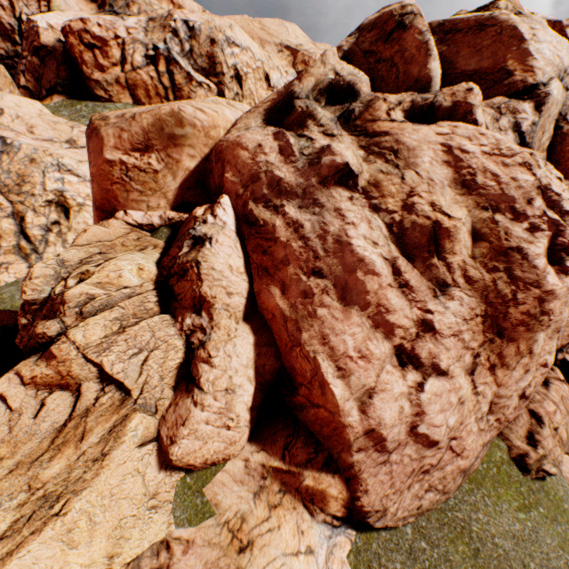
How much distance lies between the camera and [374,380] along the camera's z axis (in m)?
4.79

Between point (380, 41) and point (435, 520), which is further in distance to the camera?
point (380, 41)

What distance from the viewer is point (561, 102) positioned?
27.2ft

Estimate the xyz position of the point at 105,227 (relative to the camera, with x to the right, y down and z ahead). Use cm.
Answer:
(-435, -139, 691)

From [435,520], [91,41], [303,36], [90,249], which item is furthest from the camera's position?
[303,36]

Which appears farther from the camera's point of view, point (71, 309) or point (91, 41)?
point (91, 41)

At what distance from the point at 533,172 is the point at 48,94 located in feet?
234

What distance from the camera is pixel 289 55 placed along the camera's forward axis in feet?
212

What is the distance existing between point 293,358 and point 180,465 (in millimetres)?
2699

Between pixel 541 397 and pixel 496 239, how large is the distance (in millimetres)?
4159

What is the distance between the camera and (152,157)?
716 cm

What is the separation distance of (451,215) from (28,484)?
8.52m

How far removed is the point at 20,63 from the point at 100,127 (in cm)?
7003

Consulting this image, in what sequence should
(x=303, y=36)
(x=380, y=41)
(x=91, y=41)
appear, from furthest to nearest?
(x=303, y=36)
(x=91, y=41)
(x=380, y=41)

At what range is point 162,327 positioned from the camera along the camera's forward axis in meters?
5.87

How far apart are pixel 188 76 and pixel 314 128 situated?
55583 millimetres

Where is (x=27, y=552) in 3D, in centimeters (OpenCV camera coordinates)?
(-366, 381, 404)

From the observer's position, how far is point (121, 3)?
57.3 metres

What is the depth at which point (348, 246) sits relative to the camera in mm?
5332

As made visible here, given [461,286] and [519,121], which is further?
[519,121]

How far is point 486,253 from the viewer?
16.9 feet

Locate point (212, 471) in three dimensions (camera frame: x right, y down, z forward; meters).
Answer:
(-1.34, 3.46, 5.27)

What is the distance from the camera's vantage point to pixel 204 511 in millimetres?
5027
